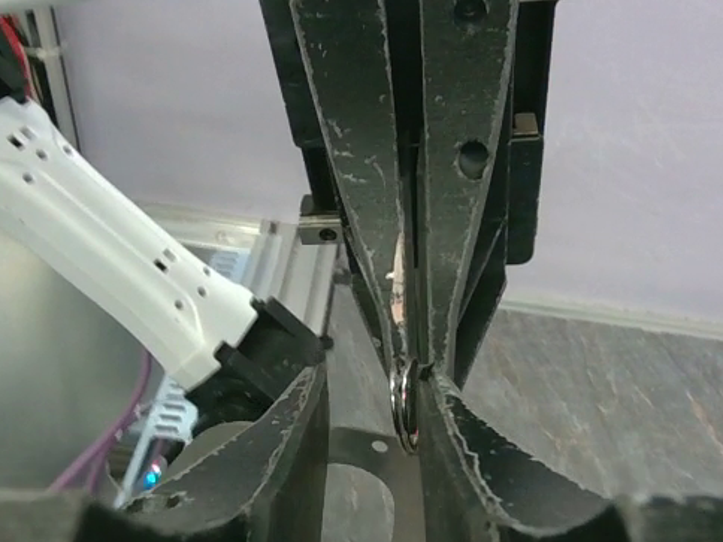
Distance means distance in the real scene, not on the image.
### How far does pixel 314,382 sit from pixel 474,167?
7 cm

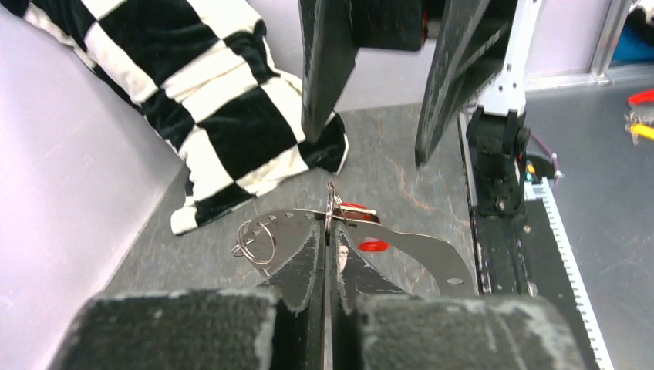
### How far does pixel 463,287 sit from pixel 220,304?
16 cm

